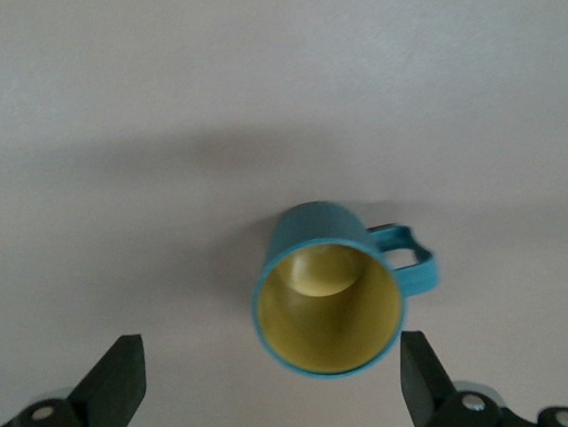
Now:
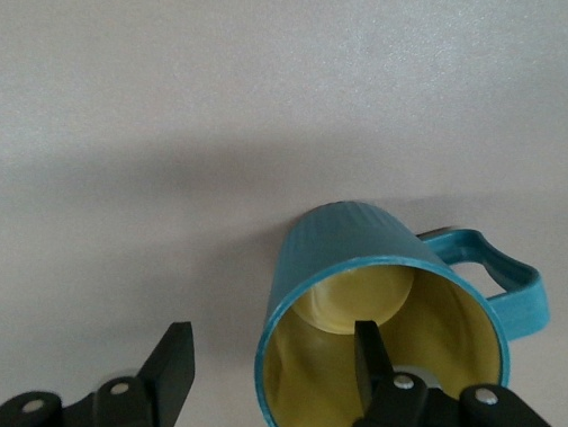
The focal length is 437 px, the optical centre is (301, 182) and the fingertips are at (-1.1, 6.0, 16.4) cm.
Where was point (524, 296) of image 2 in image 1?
[423, 268]
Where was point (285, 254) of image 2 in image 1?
[274, 236]
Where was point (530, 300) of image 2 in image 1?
[426, 270]
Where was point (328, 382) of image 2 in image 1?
[305, 328]
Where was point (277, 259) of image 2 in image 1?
[269, 240]
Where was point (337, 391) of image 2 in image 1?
[307, 331]
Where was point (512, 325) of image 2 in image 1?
[411, 286]
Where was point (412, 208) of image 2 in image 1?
[368, 208]
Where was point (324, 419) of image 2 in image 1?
[303, 349]
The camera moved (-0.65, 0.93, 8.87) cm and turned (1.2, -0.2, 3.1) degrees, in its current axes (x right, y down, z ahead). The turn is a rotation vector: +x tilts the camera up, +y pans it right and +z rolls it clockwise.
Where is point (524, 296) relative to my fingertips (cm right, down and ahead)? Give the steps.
In image 1: (423, 268)
Lens distortion: small
Corrected for the turn = (423, 268) rotated by (-1.2, 0.2, -3.1) degrees = (430, 271)
Shift in x = 430 - 524 = -94 px
Pixels from centre = 430 - 301 = 129 px
Depth = (focal length * move right - pixels from centre * move ahead) / shift = (437 * (-0.65) - 129 * 8.87) / (-94) = (-284.05 - 1144.23) / (-94) = -1428.28 / (-94) = 15.2 cm
Right of the camera = (x - centre x) * depth / focal length = (524 - 301) * 15.2 / 437 = 7.8 cm
Down from the camera = (y - centre y) * depth / focal length = (296 - 182) * 15.2 / 437 = 4.0 cm
From the fingertips = (right, down, depth) - fingertips = (7.8, 4.0, 15.2) - (-1.1, 6.0, 16.4) = (8.9, -2.0, -1.2) cm
Would closing now pinch that exact spot? no
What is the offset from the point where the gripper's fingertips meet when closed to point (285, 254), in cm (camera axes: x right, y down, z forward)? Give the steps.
In image 1: (274, 236)
Lens distortion: small
Corrected for the turn = (274, 236) rotated by (-1.2, 0.2, -3.1) degrees = (279, 247)
Shift in y = 247 - 254 = -7 px, too small to triangulate
Estimated depth ~ 19.2 cm
Right of the camera = (x - centre x) * depth / focal length = (285 - 301) * 19.2 / 437 = -0.7 cm
Down from the camera = (y - centre y) * depth / focal length = (254 - 182) * 19.2 / 437 = 3.2 cm
From the fingertips = (right, down, depth) - fingertips = (-0.7, 3.2, 19.2) - (-1.1, 6.0, 16.4) = (0.4, -2.8, 2.8) cm
Would closing now pinch that exact spot? no
